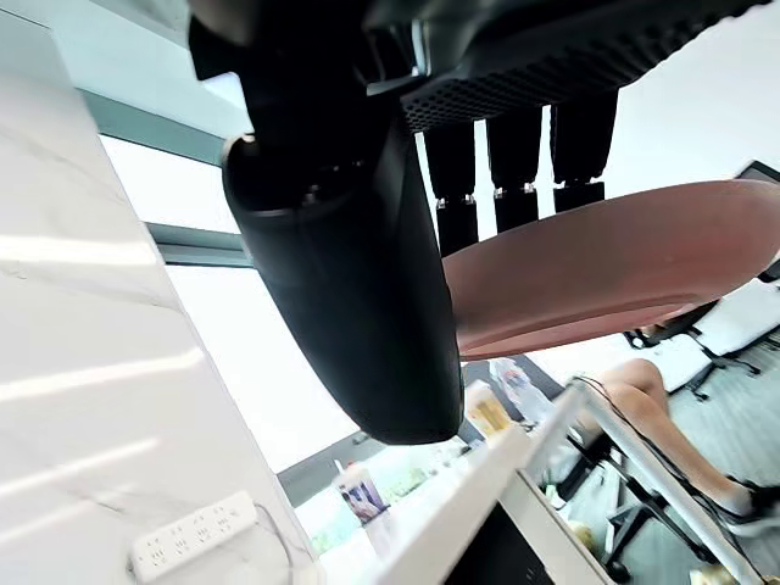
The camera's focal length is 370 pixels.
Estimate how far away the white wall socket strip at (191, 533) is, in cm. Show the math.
Actual size ≈ 6.8 cm
Endpoints: (183, 517), (201, 553)
Size in the image = √((201 - 183)² + (553 - 517)²) = 40 px
Depth = focal length · actual size / size in the image = 370 · 6.8 / 40 = 62.9 cm
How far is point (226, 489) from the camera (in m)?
0.722
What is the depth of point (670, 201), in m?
0.084
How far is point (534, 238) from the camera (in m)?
0.086
